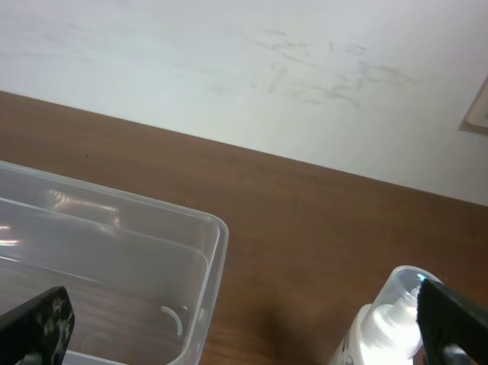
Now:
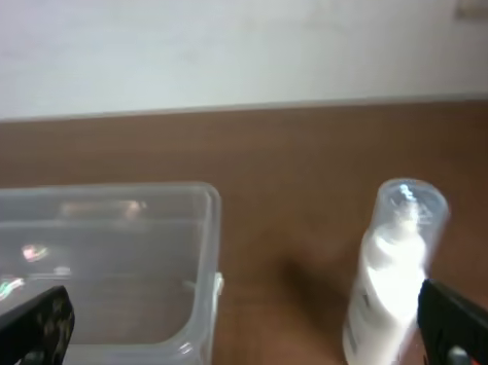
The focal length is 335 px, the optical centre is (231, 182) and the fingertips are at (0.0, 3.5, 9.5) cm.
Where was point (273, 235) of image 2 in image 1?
[259, 283]
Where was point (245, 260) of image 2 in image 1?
[227, 300]
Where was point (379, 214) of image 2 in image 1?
[385, 294]
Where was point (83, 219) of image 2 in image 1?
[70, 214]
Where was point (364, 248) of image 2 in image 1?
[360, 322]
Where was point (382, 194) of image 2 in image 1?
[394, 277]
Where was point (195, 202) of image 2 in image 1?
[201, 231]
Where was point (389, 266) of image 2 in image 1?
[384, 347]
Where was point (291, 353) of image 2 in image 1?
out of view
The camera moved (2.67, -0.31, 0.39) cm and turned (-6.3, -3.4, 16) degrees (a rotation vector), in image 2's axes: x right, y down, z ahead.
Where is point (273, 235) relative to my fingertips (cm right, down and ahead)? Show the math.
Same point in image 1: (259, 283)
Lens distortion: small
Without the rotation = (259, 283) rotated by (6.3, 3.4, -16) degrees = (299, 231)
Parallax in x = 299 - 273 = 26 px
Pixels from centre = 299 - 231 = 68 px
Depth = (focal length · move right - pixels from centre · move ahead) / parallax = (335 · 2.67 - 68 · 0.39) / 26 = (894.45 - 26.52) / 26 = 867.93 / 26 = 33.4 cm
Right of the camera = (x - centre x) · depth / focal length = (273 - 231) · 33.4 / 335 = 4.2 cm
Down from the camera = (y - centre y) · depth / focal length = (235 - 182) · 33.4 / 335 = 5.3 cm
From the fingertips = (right, down, depth) - fingertips = (4.2, 5.3, 33.4) - (0.0, 3.5, 9.5) = (4.2, 1.8, 23.9) cm
Between the fingers? no
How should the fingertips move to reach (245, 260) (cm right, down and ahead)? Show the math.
Same point in image 1: (227, 300)
Lens distortion: small
Without the rotation = (227, 300) rotated by (6.3, 3.4, -16) degrees = (273, 255)
Parallax in x = 273 - 245 = 28 px
Pixels from centre = 273 - 231 = 42 px
Depth = (focal length · move right - pixels from centre · move ahead) / parallax = (335 · 2.67 - 42 · 0.39) / 28 = (894.45 - 16.38) / 28 = 878.07 / 28 = 31.4 cm
Right of the camera = (x - centre x) · depth / focal length = (245 - 231) · 31.4 / 335 = 1.3 cm
Down from the camera = (y - centre y) · depth / focal length = (260 - 182) · 31.4 / 335 = 7.3 cm
From the fingertips = (right, down, depth) - fingertips = (1.3, 7.3, 31.4) - (0.0, 3.5, 9.5) = (1.3, 3.8, 21.9) cm
Between the fingers? no
